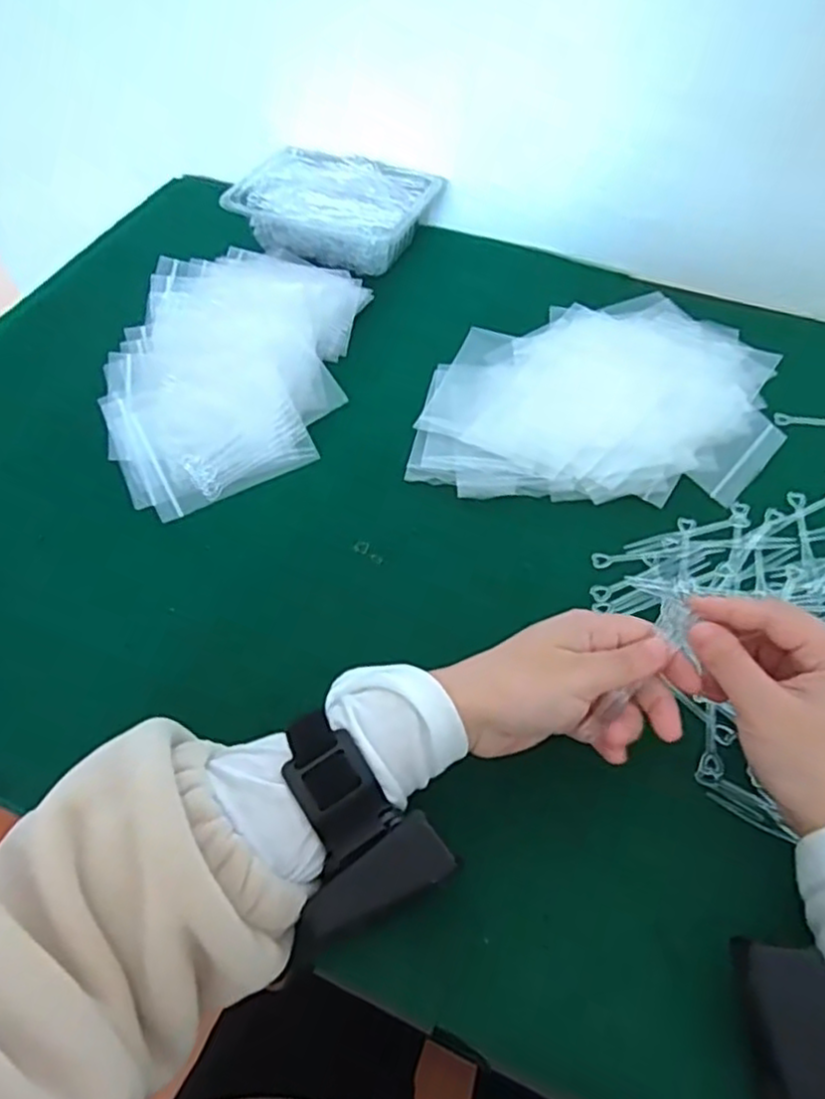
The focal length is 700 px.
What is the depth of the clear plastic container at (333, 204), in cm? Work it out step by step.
Opposite edges: (229, 187), (413, 235)
Physical size ≈ 18.1 cm
Size in the image = √((413 − 229)² + (235 − 187)²) = 190 px
Depth = focal length × physical size / size in the image = 700 × 18.1 / 190 = 66.7 cm
